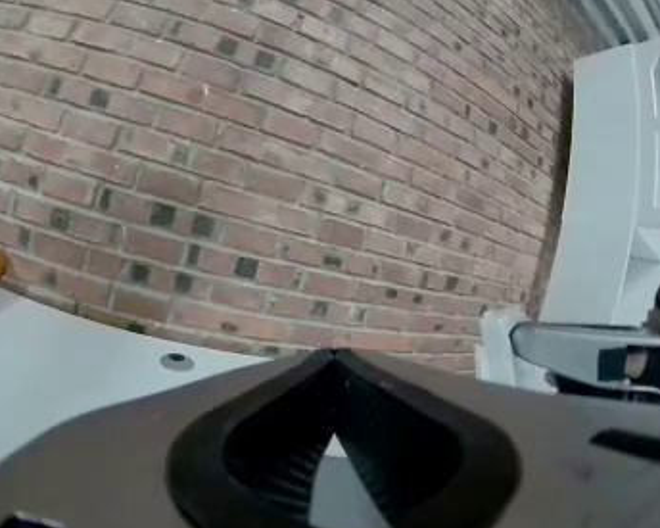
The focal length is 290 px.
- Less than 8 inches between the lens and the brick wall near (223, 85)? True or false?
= false
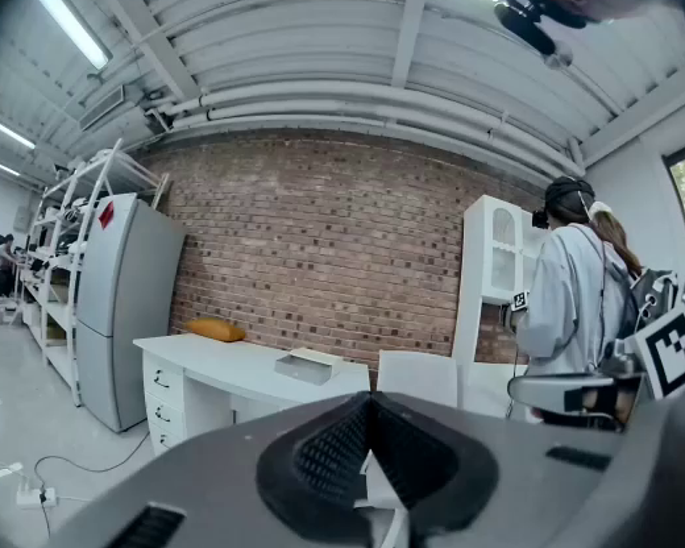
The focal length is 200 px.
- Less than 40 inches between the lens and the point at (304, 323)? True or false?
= false
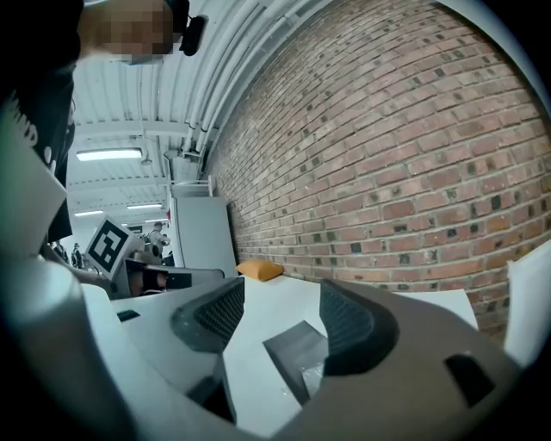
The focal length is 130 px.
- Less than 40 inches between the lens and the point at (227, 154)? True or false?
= false
